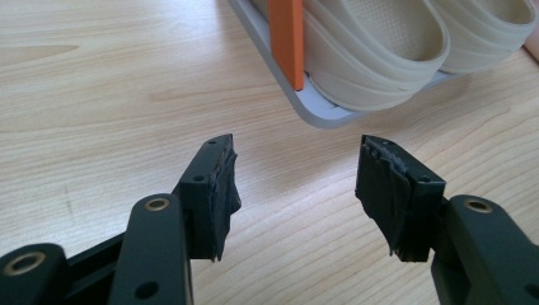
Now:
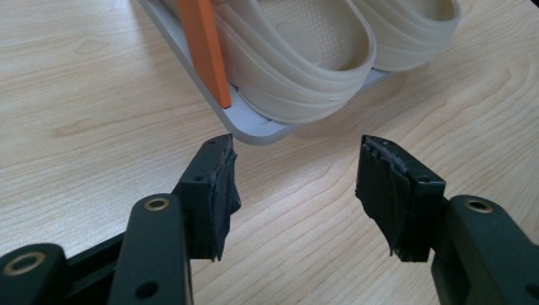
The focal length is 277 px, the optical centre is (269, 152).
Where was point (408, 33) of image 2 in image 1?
[480, 35]
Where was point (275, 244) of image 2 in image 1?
[335, 219]
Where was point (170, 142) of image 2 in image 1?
[246, 117]
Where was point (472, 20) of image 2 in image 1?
out of view
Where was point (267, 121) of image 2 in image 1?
[334, 106]
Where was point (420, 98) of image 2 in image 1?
[481, 103]
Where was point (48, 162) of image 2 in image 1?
[146, 120]
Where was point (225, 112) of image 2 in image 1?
[297, 94]
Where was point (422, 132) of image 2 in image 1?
[482, 136]
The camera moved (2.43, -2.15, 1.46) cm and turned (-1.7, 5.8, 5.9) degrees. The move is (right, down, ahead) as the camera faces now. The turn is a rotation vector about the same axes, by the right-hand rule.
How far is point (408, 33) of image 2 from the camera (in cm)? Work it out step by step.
In image 1: (480, 35)
Lens distortion: small
Without the rotation = (480, 35) rotated by (1.7, -5.8, -5.9) degrees = (429, 15)
Shift in x = 429 − 408 = 21 px
Pixels from centre = 429 − 269 = 160 px
Depth = (focal length × move right − pixels from centre × move ahead) ÷ shift = (277 × 2.43 − 160 × 1.46) ÷ 21 = (673.11 − 233.6) ÷ 21 = 439.51 ÷ 21 = 20.9 cm
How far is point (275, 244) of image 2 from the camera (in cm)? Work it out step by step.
In image 1: (335, 219)
Lens distortion: small
Without the rotation = (335, 219) rotated by (1.7, -5.8, -5.9) degrees = (312, 204)
Shift in y = 204 − 244 = -40 px
Pixels from centre = 204 − 152 = 52 px
Depth = (focal length × move down − pixels from centre × move ahead) ÷ shift = (277 × (-2.15) − 52 × 1.46) ÷ (-40) = (-595.55 − 75.92) ÷ (-40) = -671.47 ÷ (-40) = 16.8 cm
